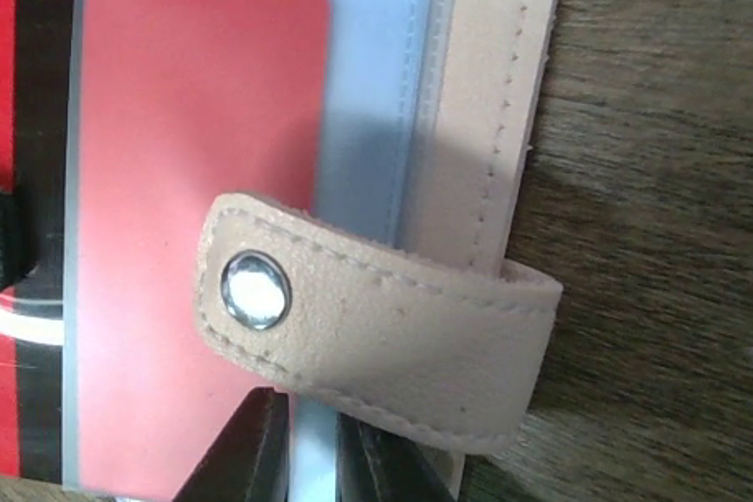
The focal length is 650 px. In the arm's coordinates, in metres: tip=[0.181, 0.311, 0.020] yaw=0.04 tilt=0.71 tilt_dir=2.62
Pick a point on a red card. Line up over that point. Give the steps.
Red card: at (198, 78)
Going straight down, the gripper lands at: (314, 427)
Offset right in the picture ≈ -0.012 m
Offset up in the picture ≈ 0.052 m
Picture right, in the arm's axes = (cos(yaw), sin(yaw)) = (cos(0.04), sin(0.04)) = (0.999, 0.040)
Picture up, in the arm's axes = (-sin(yaw), cos(yaw)) = (-0.040, 0.999)
Move = offset right * picture right + offset up * picture up = -0.012 * (0.999, 0.040) + 0.052 * (-0.040, 0.999) = (-0.014, 0.051) m
Goal = tip + move = (0.181, 0.311) + (-0.014, 0.051) = (0.167, 0.362) m
Distance to move = sqrt((-0.014)^2 + 0.051^2) = 0.053 m
Already lined up (within 0.02 m)? 0.053 >= 0.02, so no
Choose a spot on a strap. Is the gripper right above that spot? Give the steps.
Strap: at (418, 347)
Going straight down, the gripper lands at: (314, 427)
Offset right in the picture ≈ 0.023 m
Offset up in the picture ≈ 0.020 m
Picture right, in the arm's axes = (cos(yaw), sin(yaw)) = (cos(0.04), sin(0.04)) = (0.999, 0.040)
Picture up, in the arm's axes = (-sin(yaw), cos(yaw)) = (-0.040, 0.999)
Move = offset right * picture right + offset up * picture up = 0.023 * (0.999, 0.040) + 0.020 * (-0.040, 0.999) = (0.022, 0.021) m
Goal = tip + move = (0.181, 0.311) + (0.022, 0.021) = (0.203, 0.332) m
Distance to move = sqrt(0.022^2 + 0.021^2) = 0.030 m
Lined up (within 0.02 m)? 0.030 >= 0.02, so no
